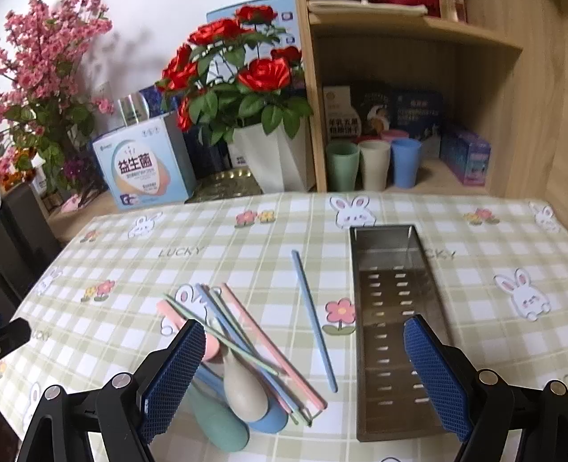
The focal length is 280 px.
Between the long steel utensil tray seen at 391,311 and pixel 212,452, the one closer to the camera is pixel 212,452.
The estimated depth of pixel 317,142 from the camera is 483 mm.
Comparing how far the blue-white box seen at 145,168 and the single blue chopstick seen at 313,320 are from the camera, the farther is the blue-white box.
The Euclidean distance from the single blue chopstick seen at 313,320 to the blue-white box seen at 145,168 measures 608 mm.
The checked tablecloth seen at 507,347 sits 218 mm from the camera.
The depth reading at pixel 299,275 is 372 mm.
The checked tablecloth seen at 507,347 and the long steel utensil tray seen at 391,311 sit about 157 mm from each other.
